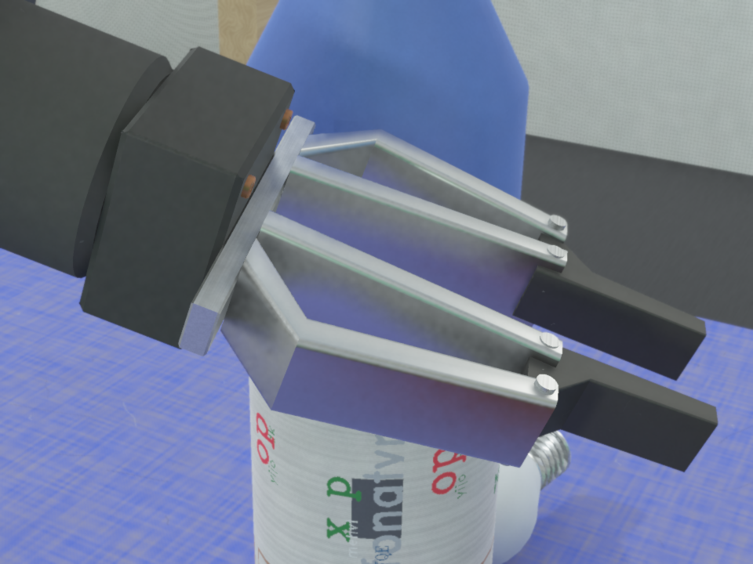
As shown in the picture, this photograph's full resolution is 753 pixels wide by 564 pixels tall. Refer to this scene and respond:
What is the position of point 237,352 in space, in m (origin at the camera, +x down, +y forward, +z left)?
(0.015, 0.236, 0.029)

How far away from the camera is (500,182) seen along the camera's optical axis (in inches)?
13.26

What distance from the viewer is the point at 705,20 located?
2.834 metres

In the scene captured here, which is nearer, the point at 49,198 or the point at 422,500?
the point at 49,198

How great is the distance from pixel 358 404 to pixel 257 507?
0.184 meters

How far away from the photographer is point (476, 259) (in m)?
0.274

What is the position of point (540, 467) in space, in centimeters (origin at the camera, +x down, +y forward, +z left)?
(8.3, 51.5, -7.4)

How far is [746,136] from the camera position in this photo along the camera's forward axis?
113.72 inches

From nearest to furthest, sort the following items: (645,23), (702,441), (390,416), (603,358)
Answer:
(390,416)
(702,441)
(603,358)
(645,23)

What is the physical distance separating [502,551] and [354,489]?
0.137 metres

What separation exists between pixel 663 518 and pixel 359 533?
8.61 inches

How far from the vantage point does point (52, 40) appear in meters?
0.241

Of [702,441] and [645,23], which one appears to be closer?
[702,441]

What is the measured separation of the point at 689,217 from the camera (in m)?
2.647

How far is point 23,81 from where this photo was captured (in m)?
0.234

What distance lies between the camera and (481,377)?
228 millimetres

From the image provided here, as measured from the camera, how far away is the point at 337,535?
373 mm

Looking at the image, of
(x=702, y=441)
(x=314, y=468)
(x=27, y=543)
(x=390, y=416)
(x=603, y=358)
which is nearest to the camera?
(x=390, y=416)

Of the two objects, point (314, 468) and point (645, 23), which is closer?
point (314, 468)

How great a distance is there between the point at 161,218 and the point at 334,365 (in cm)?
4.9

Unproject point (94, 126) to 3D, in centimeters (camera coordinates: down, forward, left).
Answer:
(-3.2, 23.4, 5.7)

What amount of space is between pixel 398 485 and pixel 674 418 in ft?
0.440

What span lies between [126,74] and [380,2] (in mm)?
96
